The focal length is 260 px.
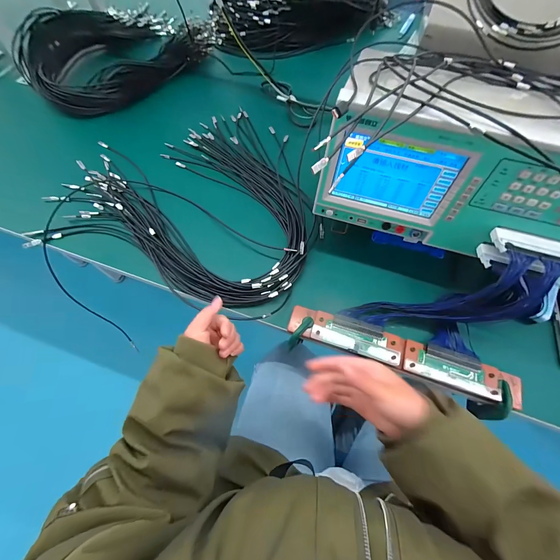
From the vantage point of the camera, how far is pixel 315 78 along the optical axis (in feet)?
2.45

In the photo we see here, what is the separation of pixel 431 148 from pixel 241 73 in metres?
0.66

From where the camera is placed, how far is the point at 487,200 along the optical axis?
0.35 m

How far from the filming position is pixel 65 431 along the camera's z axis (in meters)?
1.51

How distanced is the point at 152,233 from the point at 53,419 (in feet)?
5.27

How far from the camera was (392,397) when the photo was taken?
11.54 inches

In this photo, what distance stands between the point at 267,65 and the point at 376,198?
1.953 feet

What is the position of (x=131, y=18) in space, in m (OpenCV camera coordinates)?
(-0.441, -0.778, 0.787)

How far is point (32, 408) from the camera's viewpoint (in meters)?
1.36

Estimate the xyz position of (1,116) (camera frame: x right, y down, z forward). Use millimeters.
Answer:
(-838, -492, 797)

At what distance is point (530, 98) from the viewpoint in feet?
1.28

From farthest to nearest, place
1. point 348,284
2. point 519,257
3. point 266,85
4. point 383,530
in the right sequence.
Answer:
point 266,85
point 348,284
point 519,257
point 383,530

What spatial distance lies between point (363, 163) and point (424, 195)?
0.321 feet

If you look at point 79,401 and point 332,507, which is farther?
point 79,401

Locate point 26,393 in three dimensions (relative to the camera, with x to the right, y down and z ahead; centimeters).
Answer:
(-126.7, 56.4, 132.0)

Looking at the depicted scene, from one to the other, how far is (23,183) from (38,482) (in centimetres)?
150.1

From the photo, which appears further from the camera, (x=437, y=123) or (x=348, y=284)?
(x=348, y=284)

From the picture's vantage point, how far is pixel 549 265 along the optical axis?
337mm

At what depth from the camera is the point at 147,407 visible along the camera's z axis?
1.002ft

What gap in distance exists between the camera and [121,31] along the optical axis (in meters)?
0.76

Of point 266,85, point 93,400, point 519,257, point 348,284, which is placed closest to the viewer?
point 519,257

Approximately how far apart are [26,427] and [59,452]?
24.1 cm
